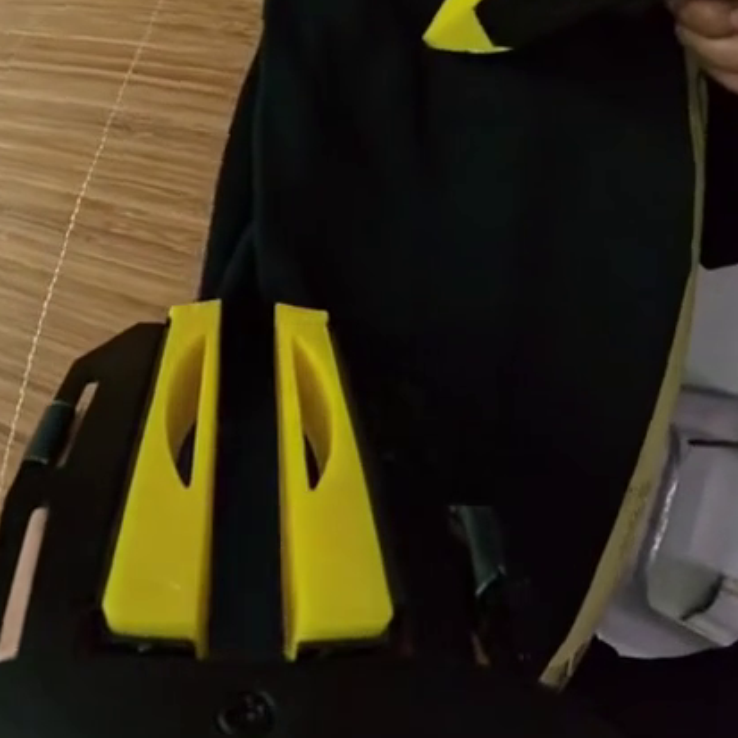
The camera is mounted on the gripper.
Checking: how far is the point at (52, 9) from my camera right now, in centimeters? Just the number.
18.7
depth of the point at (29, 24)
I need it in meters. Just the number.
0.185
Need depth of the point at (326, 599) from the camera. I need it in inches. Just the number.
2.7
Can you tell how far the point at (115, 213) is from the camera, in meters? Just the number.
0.193
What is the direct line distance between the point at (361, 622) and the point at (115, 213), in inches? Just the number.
7.7
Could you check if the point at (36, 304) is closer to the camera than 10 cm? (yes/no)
no
